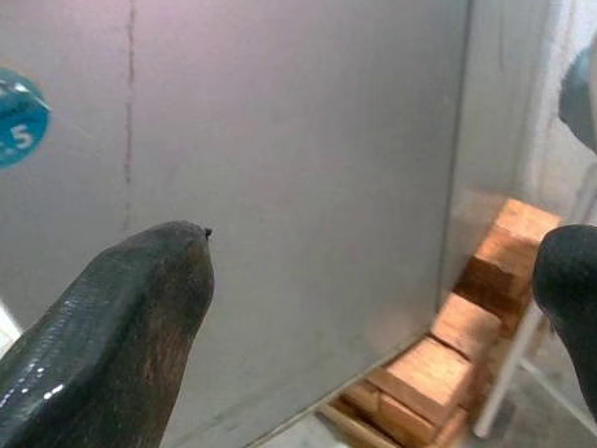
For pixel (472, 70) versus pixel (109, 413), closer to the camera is pixel (109, 413).
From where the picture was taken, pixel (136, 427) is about 7.3 cm away.
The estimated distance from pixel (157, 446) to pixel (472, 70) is 56.8 cm.
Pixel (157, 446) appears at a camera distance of 8.4 cm.
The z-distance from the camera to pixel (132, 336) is 6.9 cm.
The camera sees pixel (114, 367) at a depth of 6.5 cm.
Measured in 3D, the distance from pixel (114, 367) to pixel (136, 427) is 1.3 cm.
